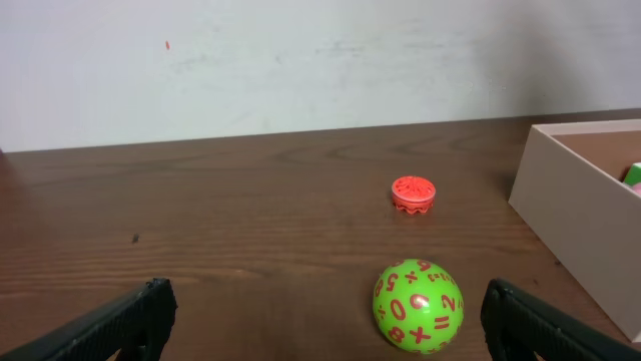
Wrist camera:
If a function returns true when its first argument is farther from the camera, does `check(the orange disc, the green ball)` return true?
yes
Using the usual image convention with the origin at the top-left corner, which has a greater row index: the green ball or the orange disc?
the green ball
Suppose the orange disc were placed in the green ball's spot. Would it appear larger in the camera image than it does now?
yes
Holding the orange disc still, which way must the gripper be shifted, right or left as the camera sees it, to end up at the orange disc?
right
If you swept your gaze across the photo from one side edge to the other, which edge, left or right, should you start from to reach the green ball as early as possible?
right
